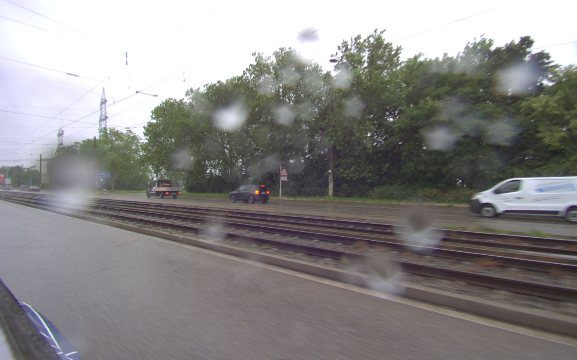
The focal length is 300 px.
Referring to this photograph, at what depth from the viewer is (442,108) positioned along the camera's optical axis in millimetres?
21039

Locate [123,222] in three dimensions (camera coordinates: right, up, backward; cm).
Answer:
(-522, -138, -976)

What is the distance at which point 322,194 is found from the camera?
106ft

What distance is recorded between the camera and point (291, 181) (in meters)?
35.5

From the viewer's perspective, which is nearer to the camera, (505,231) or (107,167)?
(505,231)

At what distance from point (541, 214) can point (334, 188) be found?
18.6 metres

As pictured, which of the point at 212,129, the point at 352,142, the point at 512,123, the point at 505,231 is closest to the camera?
the point at 505,231

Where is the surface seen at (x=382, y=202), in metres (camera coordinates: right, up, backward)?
(7.92, -1.84, -24.24)

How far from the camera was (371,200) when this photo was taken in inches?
1000

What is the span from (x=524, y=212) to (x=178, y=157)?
44079mm

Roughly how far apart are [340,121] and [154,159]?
116 ft

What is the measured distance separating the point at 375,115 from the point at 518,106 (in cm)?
1069

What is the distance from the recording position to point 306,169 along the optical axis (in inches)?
1352

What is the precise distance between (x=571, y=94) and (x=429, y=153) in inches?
323

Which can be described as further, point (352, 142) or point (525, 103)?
point (352, 142)

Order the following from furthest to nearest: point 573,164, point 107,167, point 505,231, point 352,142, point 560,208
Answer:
point 107,167
point 352,142
point 573,164
point 560,208
point 505,231

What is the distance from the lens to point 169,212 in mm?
13976

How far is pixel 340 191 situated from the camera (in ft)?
99.9

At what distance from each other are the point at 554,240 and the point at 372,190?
20.4 m

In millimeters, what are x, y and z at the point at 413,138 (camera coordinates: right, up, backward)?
(10441, 3143, -24093)

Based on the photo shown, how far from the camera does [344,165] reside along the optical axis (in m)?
29.1

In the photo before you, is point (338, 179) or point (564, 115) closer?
point (564, 115)

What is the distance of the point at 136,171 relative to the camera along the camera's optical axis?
239 feet
